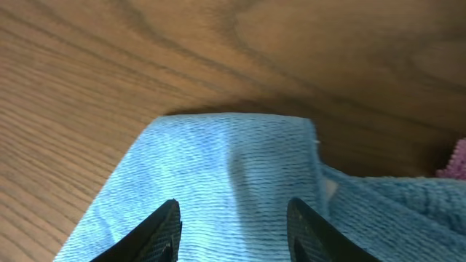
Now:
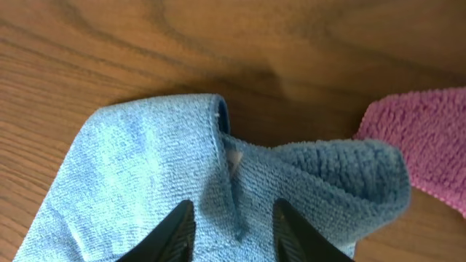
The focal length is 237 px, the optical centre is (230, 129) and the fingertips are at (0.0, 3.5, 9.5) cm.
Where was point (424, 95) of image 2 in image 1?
out of view
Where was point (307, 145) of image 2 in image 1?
[410, 181]
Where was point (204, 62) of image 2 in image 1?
[275, 80]
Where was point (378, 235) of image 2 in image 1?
out of view
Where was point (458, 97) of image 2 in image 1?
out of view
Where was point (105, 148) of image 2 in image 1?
[167, 160]
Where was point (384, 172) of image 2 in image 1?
out of view
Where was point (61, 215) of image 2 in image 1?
[107, 224]
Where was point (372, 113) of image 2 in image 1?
[464, 150]
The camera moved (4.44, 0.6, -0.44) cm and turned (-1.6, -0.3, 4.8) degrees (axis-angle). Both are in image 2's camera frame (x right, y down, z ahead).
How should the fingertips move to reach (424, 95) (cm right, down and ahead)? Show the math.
Match in image 1: out of view, so can't triangulate
Depth by eye ≈ 11.5 cm
Right of the camera = (x − centre x) × depth ÷ focal length = (424 − 230) × 11.5 ÷ 237 = 9.4 cm
Down from the camera = (y − centre y) × depth ÷ focal length = (95 − 129) × 11.5 ÷ 237 = -1.6 cm
Offset = (right, down, depth) − fingertips = (9.4, -1.6, 11.5) − (0.0, 3.5, 9.5) = (9.4, -5.1, 2.0) cm
Would closing now pinch that exact spot? no
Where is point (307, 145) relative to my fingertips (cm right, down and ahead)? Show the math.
Match in image 1: (410, 181)
Lens distortion: small
Without the rotation = (410, 181) rotated by (1.6, 0.3, -4.8) degrees = (415, 159)
Disparity in x = 415 − 307 = 108 px
Pixels from centre = 415 − 230 = 185 px
Depth = (focal length × move right − pixels from centre × move ahead) ÷ disparity = (237 × 4.44 − 185 × (-0.44)) ÷ 108 = (1052.28 − (-81.4)) ÷ 108 = 1133.68 ÷ 108 = 10.5 cm
Right of the camera = (x − centre x) × depth ÷ focal length = (307 − 230) × 10.5 ÷ 237 = 3.4 cm
Down from the camera = (y − centre y) × depth ÷ focal length = (145 − 129) × 10.5 ÷ 237 = 0.7 cm
Offset = (right, down, depth) − fingertips = (3.4, 0.7, 10.5) − (0.0, 3.5, 9.5) = (3.4, -2.8, 1.0) cm
Would closing now pinch that exact spot? no
